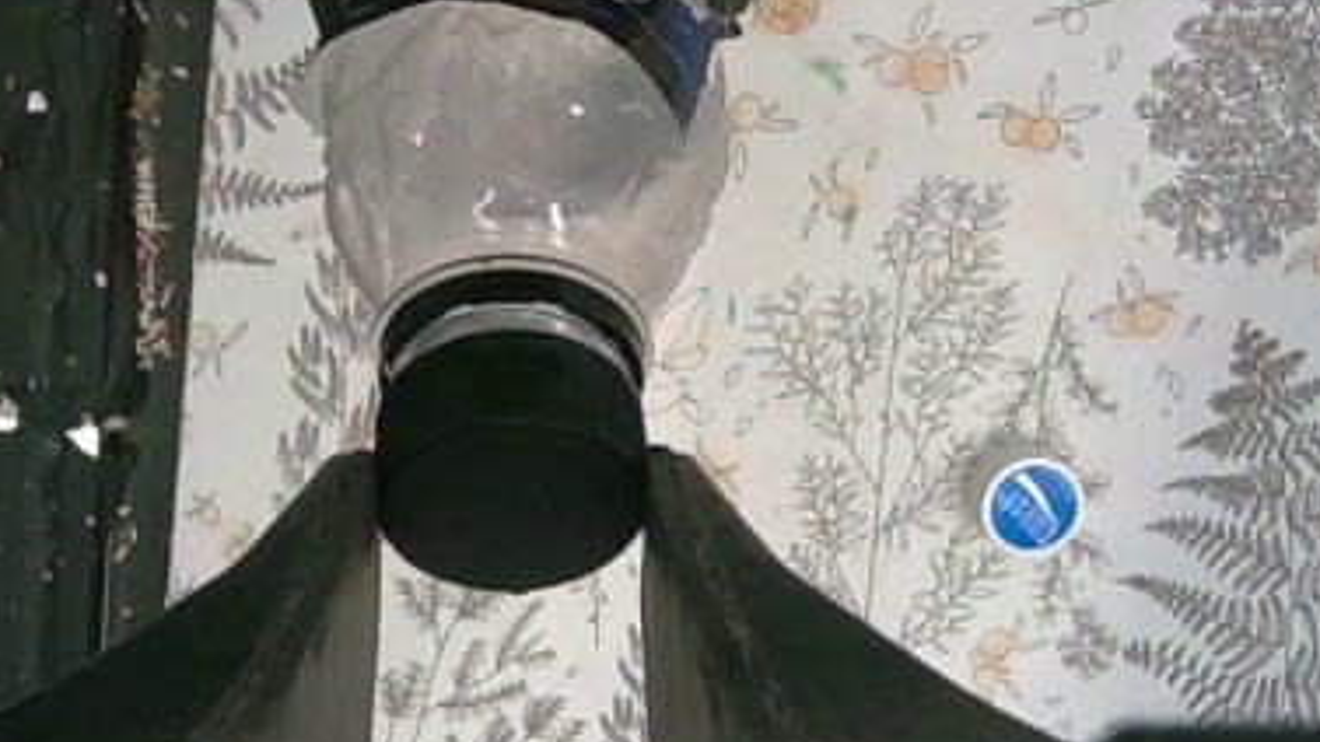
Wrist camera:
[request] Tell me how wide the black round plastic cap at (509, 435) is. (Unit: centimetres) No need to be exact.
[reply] Maybe 3 cm.
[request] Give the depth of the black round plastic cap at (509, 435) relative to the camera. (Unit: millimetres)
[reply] Estimated at 136 mm.
